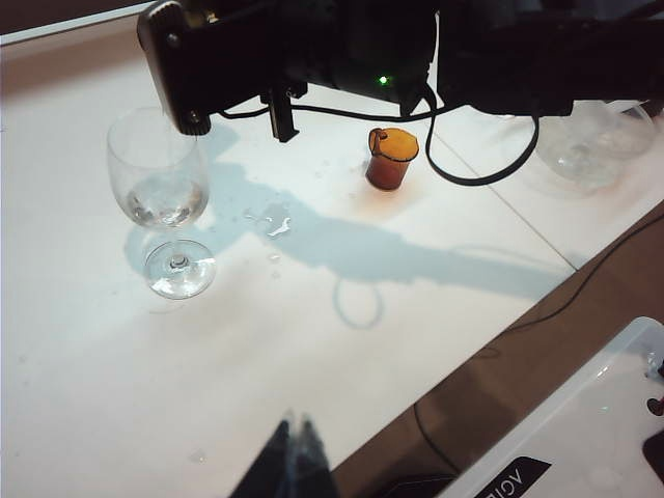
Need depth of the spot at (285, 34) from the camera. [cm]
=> 30.2 centimetres
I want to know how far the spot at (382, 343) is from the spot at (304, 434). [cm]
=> 12.6 centimetres
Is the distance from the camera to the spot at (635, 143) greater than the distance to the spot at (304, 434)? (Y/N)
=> Y
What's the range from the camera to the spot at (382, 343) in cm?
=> 51.7 centimetres
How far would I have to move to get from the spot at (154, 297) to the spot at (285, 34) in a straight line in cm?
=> 31.9 centimetres
